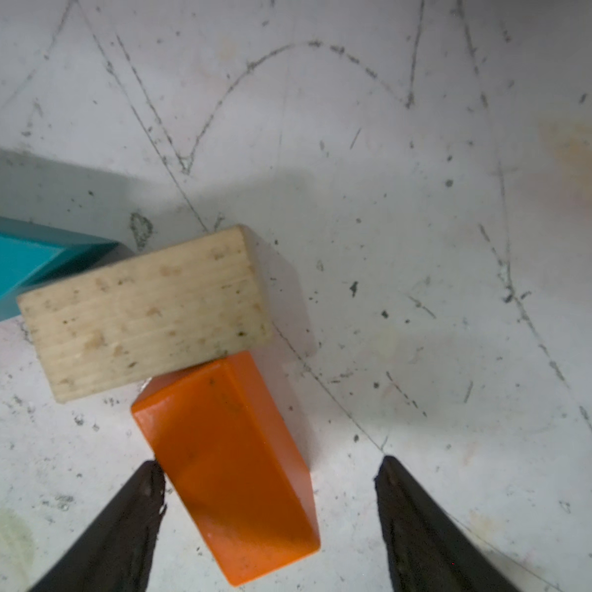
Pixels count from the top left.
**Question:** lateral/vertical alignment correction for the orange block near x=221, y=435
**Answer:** left: 1.2 cm and up: 1.6 cm

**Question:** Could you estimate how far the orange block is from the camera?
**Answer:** around 8.9 cm

